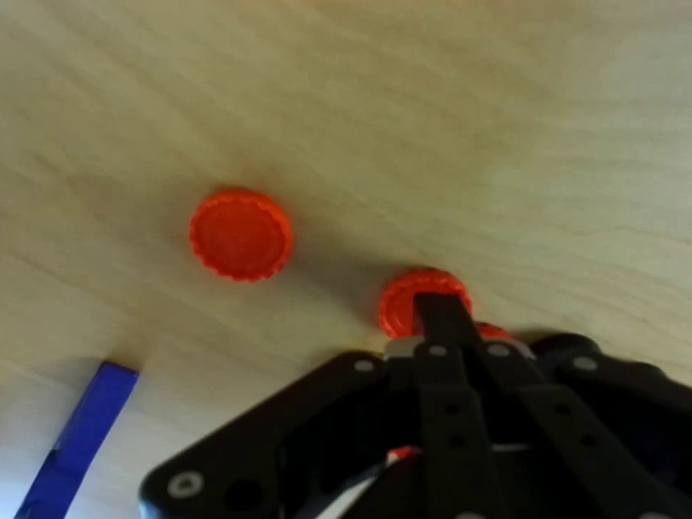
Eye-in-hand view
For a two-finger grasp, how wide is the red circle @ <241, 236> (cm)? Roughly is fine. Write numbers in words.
three centimetres

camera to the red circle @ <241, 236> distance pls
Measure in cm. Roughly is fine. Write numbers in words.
sixteen centimetres

